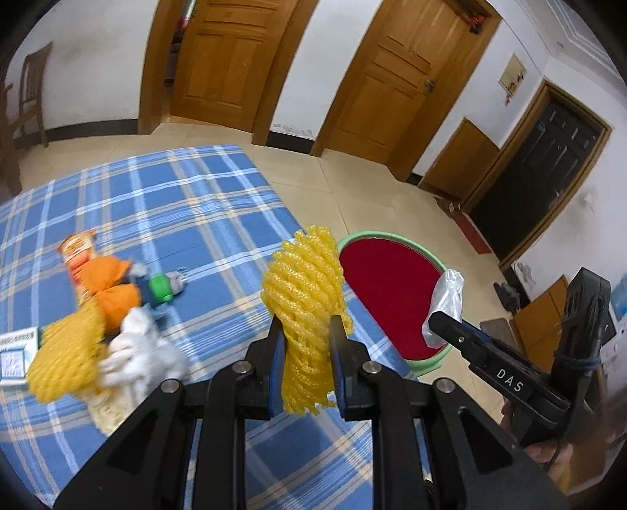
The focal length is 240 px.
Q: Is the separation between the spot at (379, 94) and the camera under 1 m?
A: No.
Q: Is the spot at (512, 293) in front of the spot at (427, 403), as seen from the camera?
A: No.
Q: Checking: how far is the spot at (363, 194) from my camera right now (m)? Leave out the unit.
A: 1.61
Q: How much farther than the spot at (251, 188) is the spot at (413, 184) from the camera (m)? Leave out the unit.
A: 1.82
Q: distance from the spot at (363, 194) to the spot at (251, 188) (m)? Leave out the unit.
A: 1.42
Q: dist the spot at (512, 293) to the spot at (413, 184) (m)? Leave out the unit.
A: 1.40
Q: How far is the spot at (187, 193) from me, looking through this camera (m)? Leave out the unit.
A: 0.27
